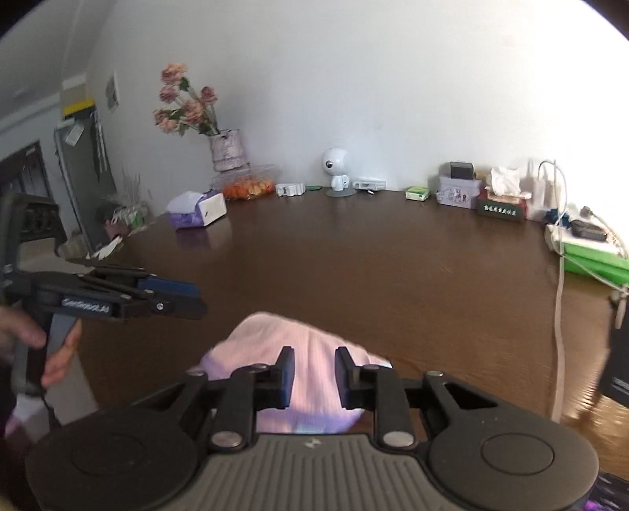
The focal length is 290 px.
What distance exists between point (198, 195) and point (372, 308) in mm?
591

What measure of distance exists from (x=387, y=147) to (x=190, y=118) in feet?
2.269

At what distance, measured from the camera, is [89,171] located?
7.663 ft

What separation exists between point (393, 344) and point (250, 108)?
1.003 metres

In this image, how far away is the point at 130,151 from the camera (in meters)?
1.928

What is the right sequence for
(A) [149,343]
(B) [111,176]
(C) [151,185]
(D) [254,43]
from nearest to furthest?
(A) [149,343], (D) [254,43], (C) [151,185], (B) [111,176]

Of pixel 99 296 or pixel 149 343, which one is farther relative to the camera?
pixel 149 343

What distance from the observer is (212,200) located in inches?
28.96

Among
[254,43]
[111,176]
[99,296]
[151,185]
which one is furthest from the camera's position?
[111,176]

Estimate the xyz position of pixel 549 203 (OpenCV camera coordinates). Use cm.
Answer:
(50.5, -16.8, 45.0)

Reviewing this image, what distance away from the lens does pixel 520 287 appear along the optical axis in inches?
12.36

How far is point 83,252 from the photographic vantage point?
61.2 cm

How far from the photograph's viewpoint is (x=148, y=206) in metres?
2.099

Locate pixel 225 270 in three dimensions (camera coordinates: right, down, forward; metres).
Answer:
(-0.148, -0.020, 0.485)

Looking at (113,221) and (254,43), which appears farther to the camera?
(113,221)

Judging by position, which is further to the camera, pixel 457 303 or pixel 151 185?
pixel 151 185

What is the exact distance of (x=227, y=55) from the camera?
0.847m

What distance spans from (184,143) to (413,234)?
1.420 metres

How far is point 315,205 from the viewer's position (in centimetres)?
72.3

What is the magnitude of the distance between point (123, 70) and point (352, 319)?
8.226 feet

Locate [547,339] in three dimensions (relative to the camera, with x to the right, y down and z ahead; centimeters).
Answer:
(25.2, 6.1, 23.3)

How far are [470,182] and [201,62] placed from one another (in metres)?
1.189

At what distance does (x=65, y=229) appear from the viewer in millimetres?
2514
